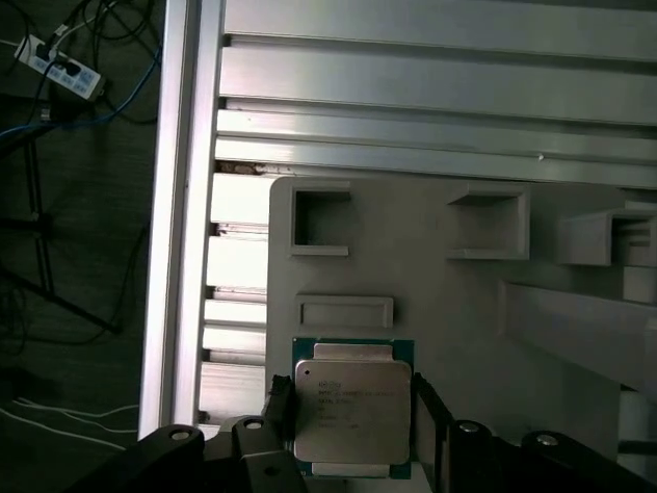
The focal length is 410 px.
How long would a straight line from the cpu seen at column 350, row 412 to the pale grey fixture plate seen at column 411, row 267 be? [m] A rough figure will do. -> 0.12m
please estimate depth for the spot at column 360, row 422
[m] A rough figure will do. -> 0.15m
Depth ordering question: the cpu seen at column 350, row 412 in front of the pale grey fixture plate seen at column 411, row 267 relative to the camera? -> yes
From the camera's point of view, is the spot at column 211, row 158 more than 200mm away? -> yes
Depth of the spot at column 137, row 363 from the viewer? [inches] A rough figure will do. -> 43in
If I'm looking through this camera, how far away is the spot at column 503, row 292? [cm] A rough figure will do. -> 25cm
